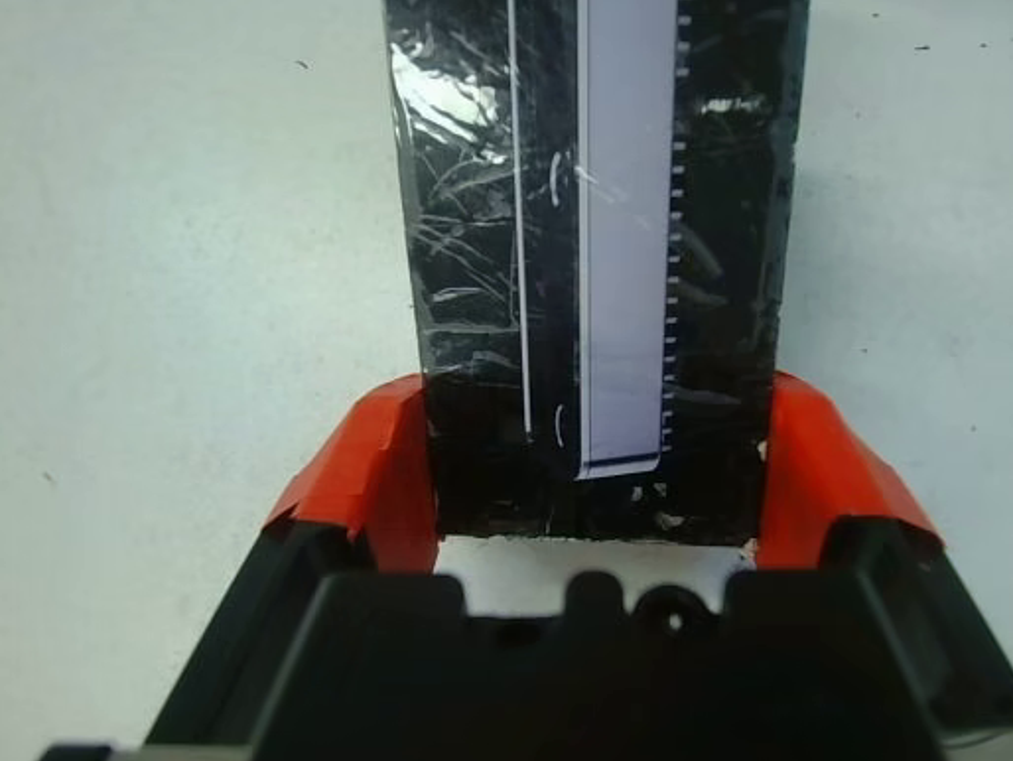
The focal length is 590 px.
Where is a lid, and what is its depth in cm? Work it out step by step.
Location: (590, 221)
Edges: (408, 246), (783, 246)
Apparent size = 783 - 408 = 375 px
Real size ≈ 6.3 cm
Distance = focal length · real size / apparent size = 590 · 6.3 / 375 = 9.9 cm
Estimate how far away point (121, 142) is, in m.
0.17
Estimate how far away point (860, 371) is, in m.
0.16
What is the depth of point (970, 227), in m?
0.17
